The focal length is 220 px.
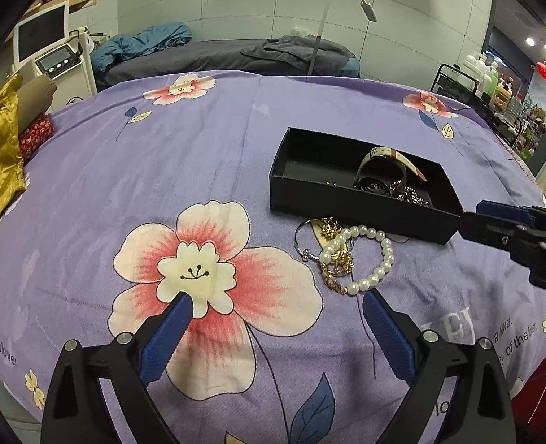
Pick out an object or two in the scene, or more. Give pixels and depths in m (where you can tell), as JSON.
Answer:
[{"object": "watch", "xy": [378, 173], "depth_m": 0.247}, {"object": "silver ring hoop", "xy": [304, 238]}]

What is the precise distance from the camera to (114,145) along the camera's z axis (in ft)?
0.869

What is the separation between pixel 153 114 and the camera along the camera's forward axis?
1.078ft

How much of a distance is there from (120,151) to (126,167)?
0.052 meters

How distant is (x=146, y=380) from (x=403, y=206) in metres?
0.207

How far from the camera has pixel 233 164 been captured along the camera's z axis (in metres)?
0.248

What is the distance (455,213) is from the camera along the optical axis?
0.174 metres

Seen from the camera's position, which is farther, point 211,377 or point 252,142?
point 252,142

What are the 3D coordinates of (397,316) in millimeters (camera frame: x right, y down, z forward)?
(55, 41, 80)

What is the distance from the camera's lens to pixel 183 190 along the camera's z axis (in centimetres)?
21.4

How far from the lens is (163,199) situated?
204 mm

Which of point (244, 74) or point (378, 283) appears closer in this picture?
point (378, 283)

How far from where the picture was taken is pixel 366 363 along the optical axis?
0.121 meters

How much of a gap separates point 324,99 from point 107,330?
0.483m

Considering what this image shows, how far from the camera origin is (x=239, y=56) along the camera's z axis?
2.187 feet

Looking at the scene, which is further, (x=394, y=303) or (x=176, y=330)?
(x=394, y=303)

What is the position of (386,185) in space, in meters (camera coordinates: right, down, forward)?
(0.130, -0.043, 0.227)

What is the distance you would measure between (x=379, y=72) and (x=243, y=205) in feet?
4.655
